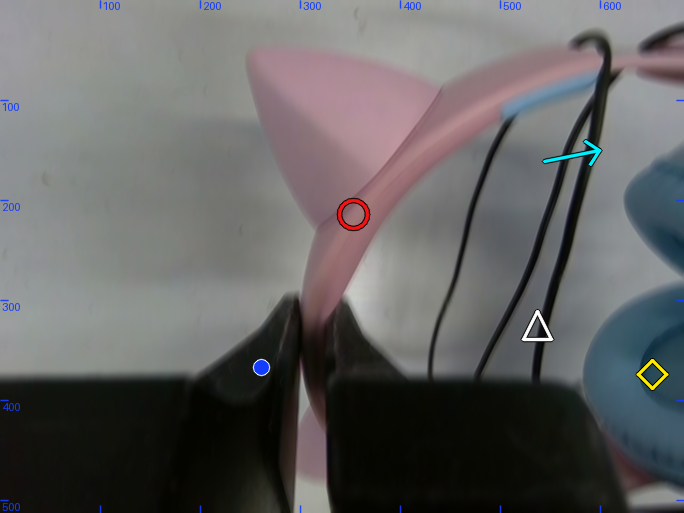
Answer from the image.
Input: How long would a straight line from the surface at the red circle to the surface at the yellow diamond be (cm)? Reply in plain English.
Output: Around 14.8 centimetres.
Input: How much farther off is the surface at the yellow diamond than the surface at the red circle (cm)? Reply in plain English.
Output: Roughly 5.9 centimetres.
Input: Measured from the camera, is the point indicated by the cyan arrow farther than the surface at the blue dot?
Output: yes
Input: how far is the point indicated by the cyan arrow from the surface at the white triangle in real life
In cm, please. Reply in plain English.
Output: About 11.0 centimetres apart.
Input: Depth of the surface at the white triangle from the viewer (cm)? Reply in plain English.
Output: It's 26.2 centimetres away.
